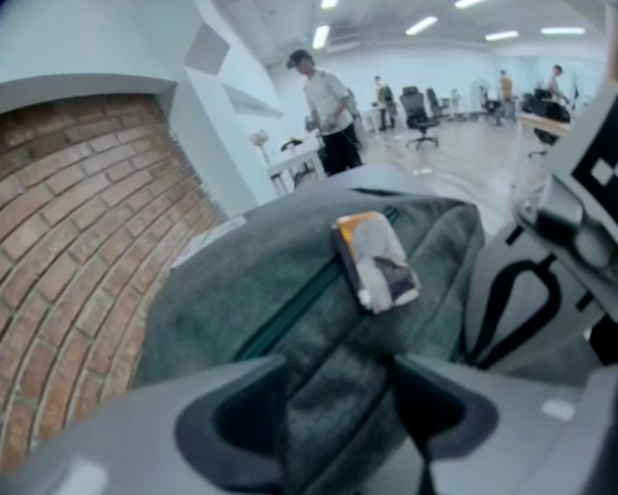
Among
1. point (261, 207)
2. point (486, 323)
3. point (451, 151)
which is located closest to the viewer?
point (486, 323)

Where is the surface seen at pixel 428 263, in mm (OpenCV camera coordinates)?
(86, 10, 118)

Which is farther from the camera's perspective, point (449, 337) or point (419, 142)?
point (419, 142)

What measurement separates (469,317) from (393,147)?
4.224 metres

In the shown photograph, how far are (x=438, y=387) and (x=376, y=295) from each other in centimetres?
6.5

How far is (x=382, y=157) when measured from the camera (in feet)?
10.257

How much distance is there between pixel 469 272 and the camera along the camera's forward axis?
4.67 inches

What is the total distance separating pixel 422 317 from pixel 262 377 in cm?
9.8

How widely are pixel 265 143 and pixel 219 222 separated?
0.938m

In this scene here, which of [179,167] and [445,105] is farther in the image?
[445,105]

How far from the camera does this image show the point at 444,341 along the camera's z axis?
0.315ft

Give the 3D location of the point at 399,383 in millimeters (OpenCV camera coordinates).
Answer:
(41, 63, 66)

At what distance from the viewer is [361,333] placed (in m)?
0.109

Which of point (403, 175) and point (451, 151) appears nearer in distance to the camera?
point (403, 175)

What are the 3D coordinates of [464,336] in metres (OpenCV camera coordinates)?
(0.119, 0.068, 0.104)

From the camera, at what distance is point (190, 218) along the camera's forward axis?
2.412 ft

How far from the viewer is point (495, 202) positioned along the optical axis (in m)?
1.313

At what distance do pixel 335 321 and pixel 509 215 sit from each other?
6.813ft

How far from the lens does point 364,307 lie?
11.2 cm

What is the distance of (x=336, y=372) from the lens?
0.088 metres

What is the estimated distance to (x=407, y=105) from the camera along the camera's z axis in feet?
8.928

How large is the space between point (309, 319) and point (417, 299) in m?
0.071

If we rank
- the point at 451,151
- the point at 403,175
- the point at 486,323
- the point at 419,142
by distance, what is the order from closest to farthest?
the point at 486,323 → the point at 403,175 → the point at 451,151 → the point at 419,142
